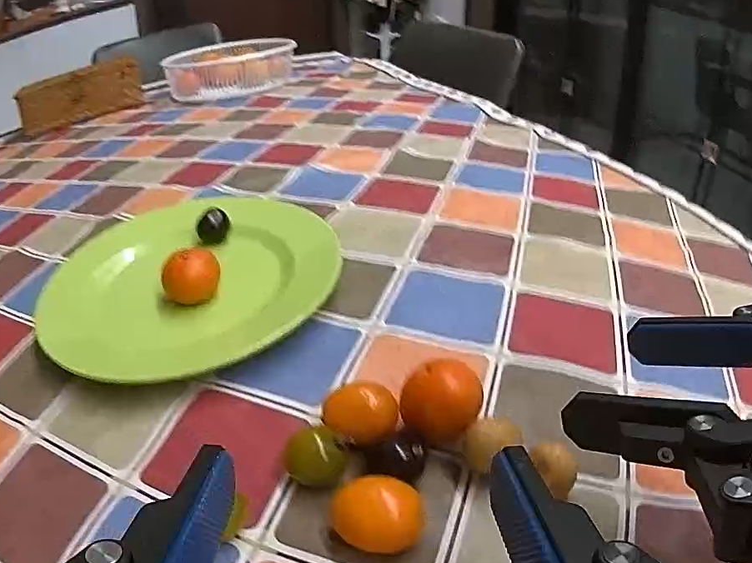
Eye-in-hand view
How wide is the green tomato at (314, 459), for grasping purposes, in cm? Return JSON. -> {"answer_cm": 2.6}
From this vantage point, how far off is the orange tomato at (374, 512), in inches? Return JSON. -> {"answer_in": 7.3}
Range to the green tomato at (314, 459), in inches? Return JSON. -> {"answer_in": 8.3}
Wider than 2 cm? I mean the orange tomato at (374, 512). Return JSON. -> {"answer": true}
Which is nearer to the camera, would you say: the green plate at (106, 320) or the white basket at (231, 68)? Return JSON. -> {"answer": "green plate"}
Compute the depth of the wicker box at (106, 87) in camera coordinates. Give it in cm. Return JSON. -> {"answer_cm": 80.8}
